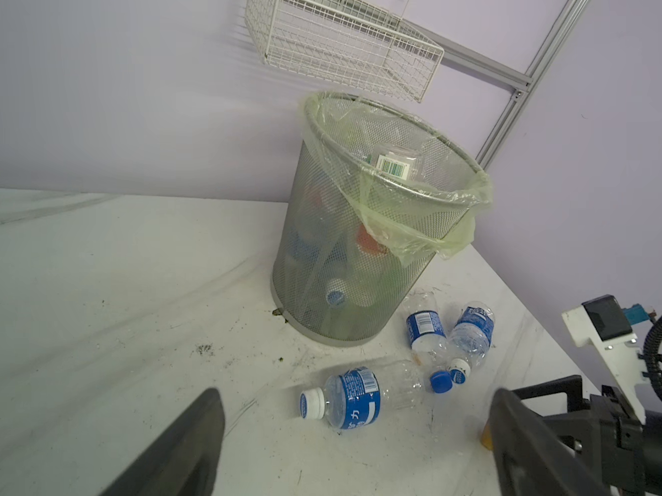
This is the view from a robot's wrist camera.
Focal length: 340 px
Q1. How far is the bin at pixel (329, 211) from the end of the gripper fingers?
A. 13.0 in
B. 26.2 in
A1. A

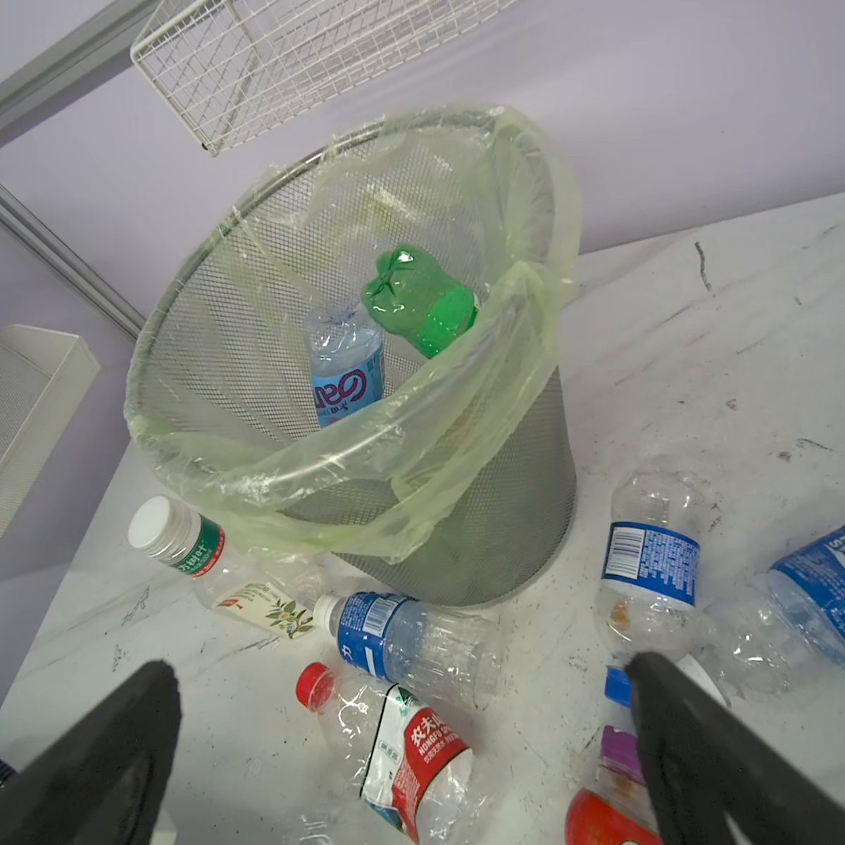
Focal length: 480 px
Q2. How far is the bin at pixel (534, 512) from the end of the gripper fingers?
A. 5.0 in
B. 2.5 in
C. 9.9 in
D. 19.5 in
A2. C

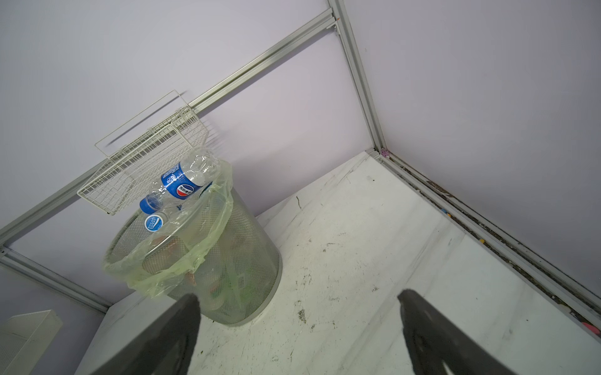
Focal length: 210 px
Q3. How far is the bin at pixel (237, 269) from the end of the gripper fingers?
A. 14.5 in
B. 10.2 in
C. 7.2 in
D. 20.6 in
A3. A

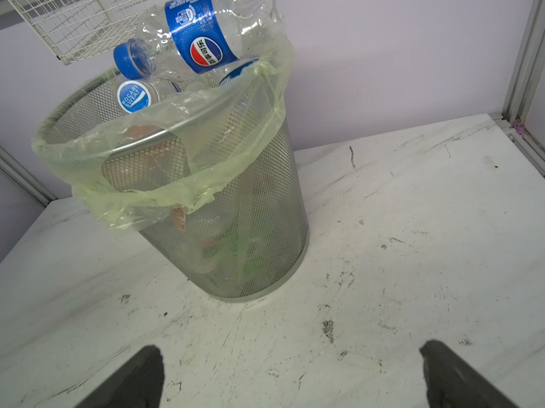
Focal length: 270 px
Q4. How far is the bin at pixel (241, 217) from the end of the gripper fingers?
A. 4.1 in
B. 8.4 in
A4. B

